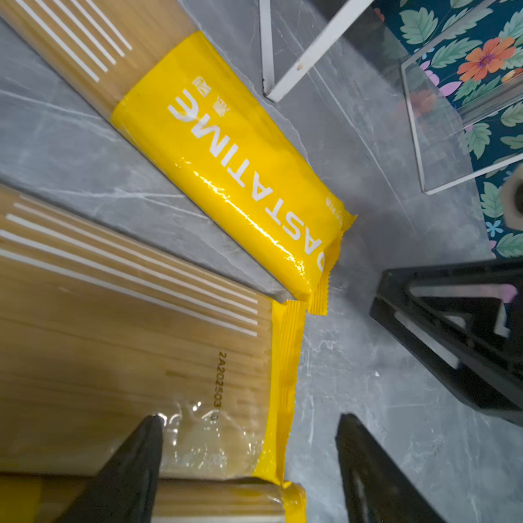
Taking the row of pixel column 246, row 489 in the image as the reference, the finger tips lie above it.
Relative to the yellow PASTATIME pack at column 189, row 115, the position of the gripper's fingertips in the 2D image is lower.
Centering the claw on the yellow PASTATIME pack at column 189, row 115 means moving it 3.0 cm left and 8.5 cm up.
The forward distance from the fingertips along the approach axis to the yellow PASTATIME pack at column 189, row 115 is 10.2 cm.
